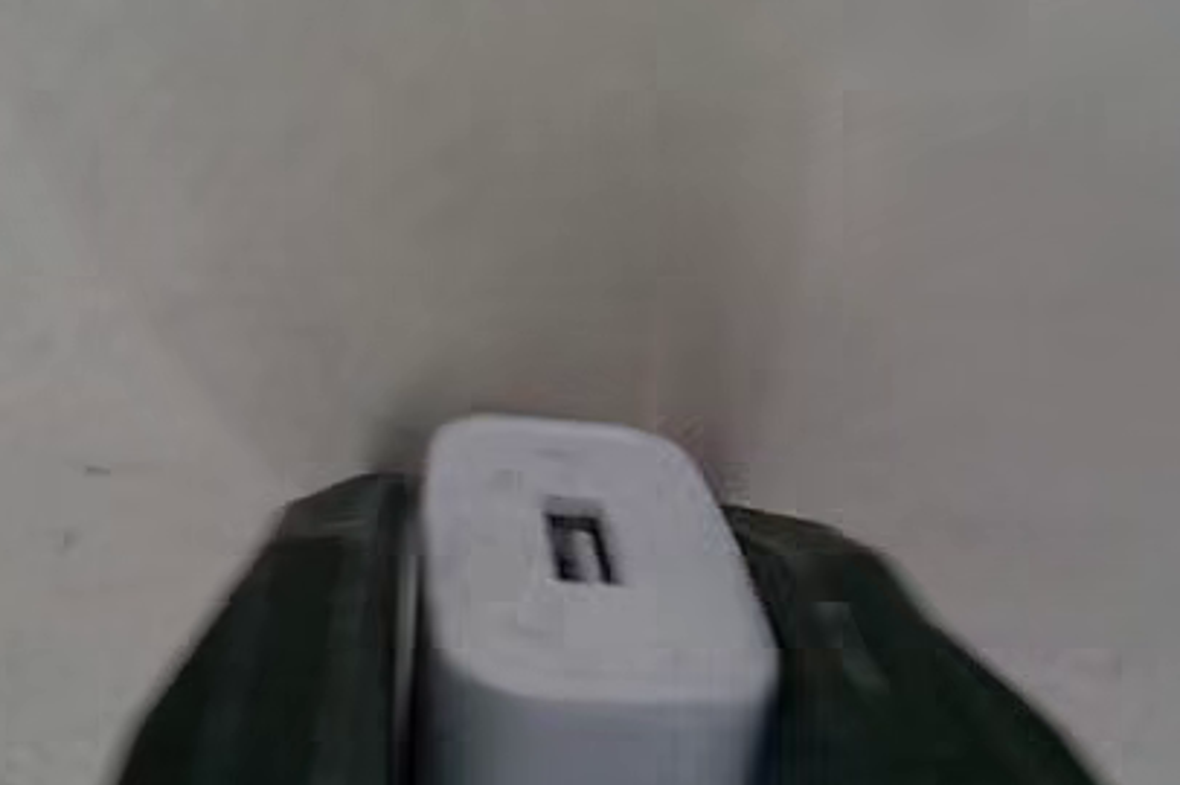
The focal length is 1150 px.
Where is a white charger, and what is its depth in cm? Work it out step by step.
Pixel: (588, 620)
Edges: (416, 742), (753, 750)
Span in the image = sqrt((753 - 416)^2 + (750 - 742)^2) = 337 px
Real span ≈ 2.3 cm
Depth = focal length * real span / span in the image = 1150 * 2.3 / 337 = 7.8 cm
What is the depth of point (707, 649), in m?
0.076
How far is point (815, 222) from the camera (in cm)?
9.1
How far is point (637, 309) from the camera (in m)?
0.095
